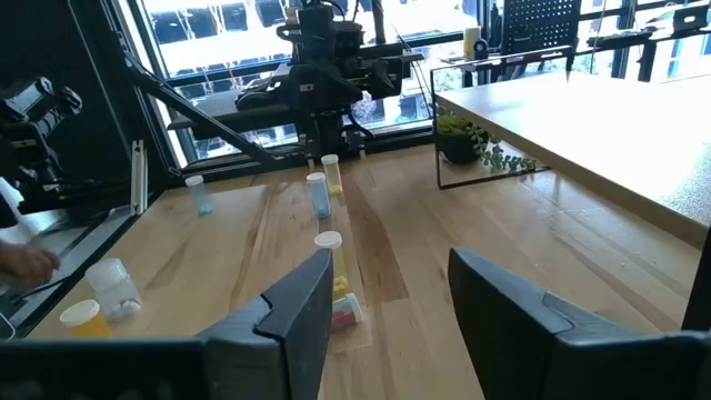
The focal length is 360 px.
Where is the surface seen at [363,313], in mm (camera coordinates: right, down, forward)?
(1, 108, 342)

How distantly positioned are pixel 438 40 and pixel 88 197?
336.2cm

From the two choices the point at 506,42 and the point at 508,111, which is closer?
the point at 508,111

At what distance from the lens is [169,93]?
0.66 m

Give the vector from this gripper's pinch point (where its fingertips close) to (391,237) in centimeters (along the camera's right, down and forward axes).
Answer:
(2.5, 2.8, 34.7)

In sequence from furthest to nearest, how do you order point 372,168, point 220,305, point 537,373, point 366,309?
point 372,168 > point 220,305 > point 366,309 > point 537,373

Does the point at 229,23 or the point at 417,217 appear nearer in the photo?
the point at 417,217

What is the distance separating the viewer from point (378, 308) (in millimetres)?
345

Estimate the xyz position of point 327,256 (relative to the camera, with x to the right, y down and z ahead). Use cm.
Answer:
(-1.0, 1.5, 9.9)

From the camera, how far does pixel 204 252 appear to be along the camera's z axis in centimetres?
48.6

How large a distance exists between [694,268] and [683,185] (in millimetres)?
218

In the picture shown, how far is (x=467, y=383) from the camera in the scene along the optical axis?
0.866 feet

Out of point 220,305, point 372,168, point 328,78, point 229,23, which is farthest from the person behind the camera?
point 229,23

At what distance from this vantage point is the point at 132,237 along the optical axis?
0.56 m

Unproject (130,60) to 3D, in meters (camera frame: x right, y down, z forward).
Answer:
(-0.409, -0.246, 0.627)

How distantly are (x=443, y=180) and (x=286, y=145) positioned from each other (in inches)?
14.84

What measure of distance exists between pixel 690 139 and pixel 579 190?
27.1 cm

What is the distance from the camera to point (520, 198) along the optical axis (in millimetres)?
501

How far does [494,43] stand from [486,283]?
2.59 metres

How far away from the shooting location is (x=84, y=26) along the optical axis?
23.63 inches

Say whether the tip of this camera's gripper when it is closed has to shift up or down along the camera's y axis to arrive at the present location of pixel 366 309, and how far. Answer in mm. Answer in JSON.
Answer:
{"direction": "down", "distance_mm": 87}

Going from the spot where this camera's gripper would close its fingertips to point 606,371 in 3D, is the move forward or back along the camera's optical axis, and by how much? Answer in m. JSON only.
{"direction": "back", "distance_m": 0.061}

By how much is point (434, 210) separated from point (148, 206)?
527mm

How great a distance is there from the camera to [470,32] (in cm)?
237.4

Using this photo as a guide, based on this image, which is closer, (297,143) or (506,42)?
(297,143)

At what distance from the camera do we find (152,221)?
0.60 meters

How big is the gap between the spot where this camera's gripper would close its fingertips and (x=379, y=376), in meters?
0.21
